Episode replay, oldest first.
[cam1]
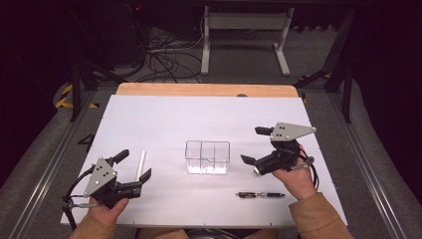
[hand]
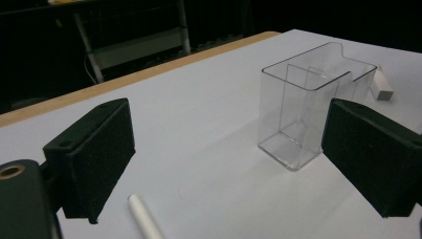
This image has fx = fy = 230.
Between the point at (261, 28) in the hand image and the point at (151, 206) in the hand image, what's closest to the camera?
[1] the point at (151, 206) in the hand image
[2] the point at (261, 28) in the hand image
1
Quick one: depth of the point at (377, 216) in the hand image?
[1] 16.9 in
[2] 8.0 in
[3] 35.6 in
2
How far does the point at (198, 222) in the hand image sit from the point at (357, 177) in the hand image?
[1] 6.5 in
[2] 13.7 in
1
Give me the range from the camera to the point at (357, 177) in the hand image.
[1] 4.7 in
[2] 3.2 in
2
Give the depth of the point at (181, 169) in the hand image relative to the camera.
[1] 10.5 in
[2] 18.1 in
1
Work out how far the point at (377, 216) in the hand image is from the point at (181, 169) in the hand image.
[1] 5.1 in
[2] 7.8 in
2
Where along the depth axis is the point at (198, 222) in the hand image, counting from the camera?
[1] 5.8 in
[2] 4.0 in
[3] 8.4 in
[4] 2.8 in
3
